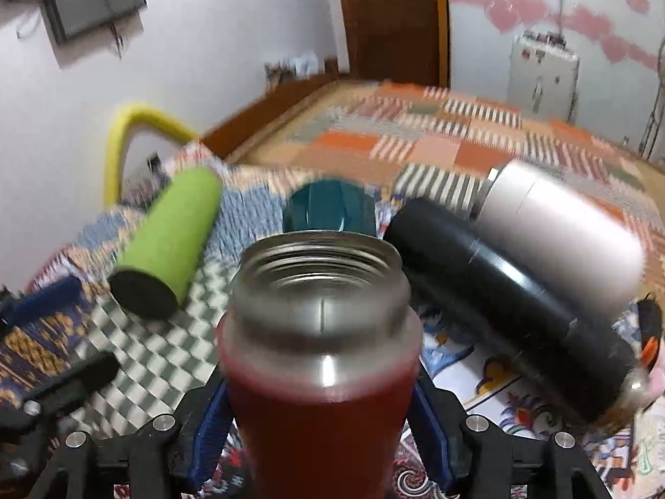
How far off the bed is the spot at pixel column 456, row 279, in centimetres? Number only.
4.8

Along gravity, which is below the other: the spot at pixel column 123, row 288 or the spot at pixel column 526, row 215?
spot at pixel column 123, row 288

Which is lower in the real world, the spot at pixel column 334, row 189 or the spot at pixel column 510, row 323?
spot at pixel column 510, row 323

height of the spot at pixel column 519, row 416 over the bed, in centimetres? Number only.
0.0

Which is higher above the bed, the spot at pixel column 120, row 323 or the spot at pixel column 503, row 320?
spot at pixel column 503, row 320

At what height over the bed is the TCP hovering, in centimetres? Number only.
6.9

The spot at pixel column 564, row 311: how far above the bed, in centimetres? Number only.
6.1

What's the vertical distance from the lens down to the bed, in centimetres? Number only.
18.8

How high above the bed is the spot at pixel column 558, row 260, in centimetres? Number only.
5.9

